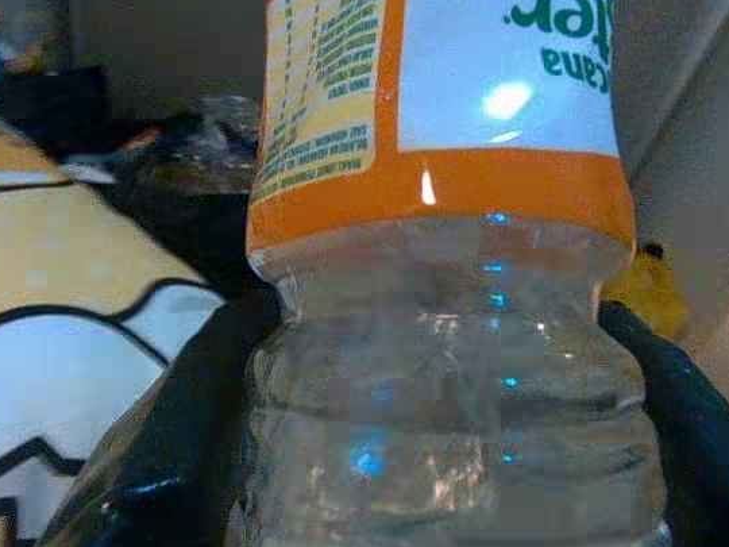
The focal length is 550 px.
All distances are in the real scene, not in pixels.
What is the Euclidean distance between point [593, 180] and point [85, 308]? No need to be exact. Approximately 24 centimetres.
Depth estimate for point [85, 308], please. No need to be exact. I'd estimate 25 centimetres.
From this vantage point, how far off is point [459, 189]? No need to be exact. About 6 centimetres.
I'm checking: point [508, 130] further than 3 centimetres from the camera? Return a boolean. true
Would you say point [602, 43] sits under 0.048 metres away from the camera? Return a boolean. false
